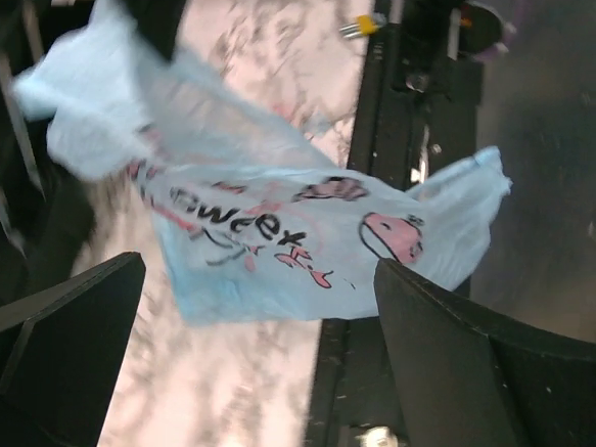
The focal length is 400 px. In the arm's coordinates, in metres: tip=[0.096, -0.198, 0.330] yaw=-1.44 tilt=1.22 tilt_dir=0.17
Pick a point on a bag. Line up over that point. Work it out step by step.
Bag: pixel (272, 233)
Going straight down, the gripper lands at: (301, 331)
Offset right in the picture: about -0.012 m
Offset up in the picture: about 0.062 m
Picture right, in the arm's axes = (cos(yaw), sin(yaw)) = (cos(-1.44), sin(-1.44)) = (0.130, -0.991)
Picture up, in the arm's axes = (-sin(yaw), cos(yaw)) = (0.991, 0.130)
Move = offset right * picture right + offset up * picture up = -0.012 * (0.130, -0.991) + 0.062 * (0.991, 0.130) = (0.060, 0.020) m
New position = tip + move = (0.096, -0.198) + (0.060, 0.020) = (0.156, -0.178) m
Length of the move = sqrt(0.060^2 + 0.020^2) = 0.063 m
Lined up before moving (within 0.02 m)? 0.063 >= 0.02, so no
